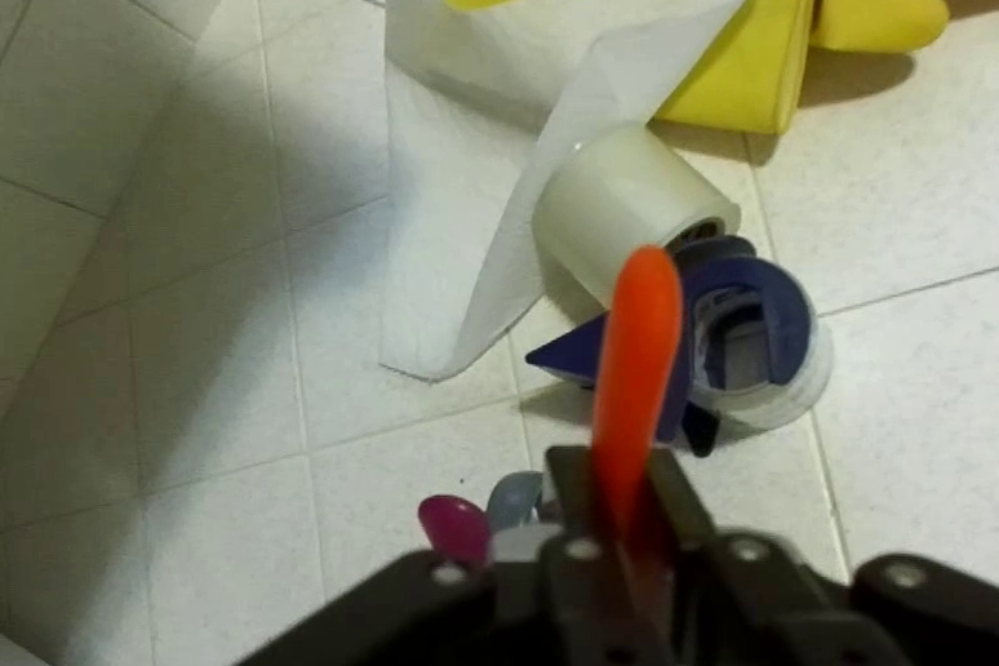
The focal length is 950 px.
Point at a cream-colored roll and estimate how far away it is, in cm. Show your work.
Pixel: (625, 199)
Edges: (578, 279), (681, 159)
Size in pixels = sqrt((681 - 578)**2 + (279 - 159)**2) = 158 px
Physical size ~ 5.4 cm
Depth = focal length * physical size / size in pixels = 950 * 5.4 / 158 = 32.5 cm
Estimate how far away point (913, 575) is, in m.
0.120
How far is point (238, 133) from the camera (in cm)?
49.1
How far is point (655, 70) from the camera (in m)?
0.323
